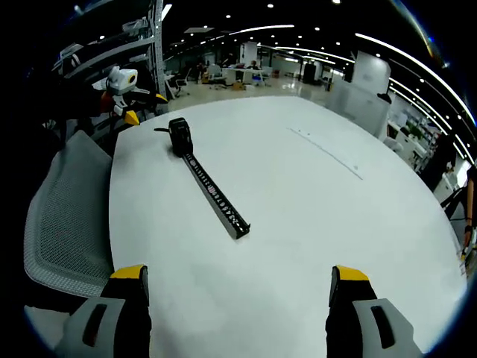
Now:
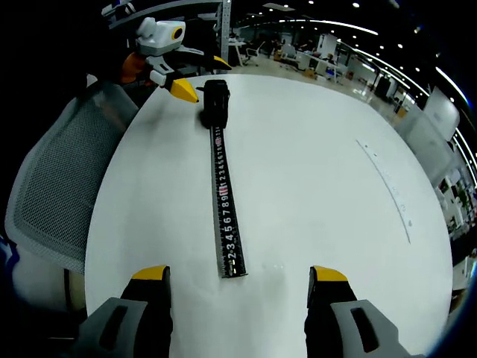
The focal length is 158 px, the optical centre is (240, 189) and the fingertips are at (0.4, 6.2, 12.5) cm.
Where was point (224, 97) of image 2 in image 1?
[187, 131]
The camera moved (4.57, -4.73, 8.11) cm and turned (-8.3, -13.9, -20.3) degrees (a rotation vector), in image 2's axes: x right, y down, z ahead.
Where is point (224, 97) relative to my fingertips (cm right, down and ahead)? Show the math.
Match in image 1: (187, 131)
Lens distortion: too large to triangulate
Depth by eye ≈ 24.4 cm
Right of the camera ≈ -2.7 cm
Down from the camera ≈ -16.2 cm
From the fingertips = (right, down, depth) − fingertips = (-2.7, -16.2, 24.4) − (0.4, 6.2, 12.5) = (-3.1, -22.4, 11.9) cm
Between the fingers? no
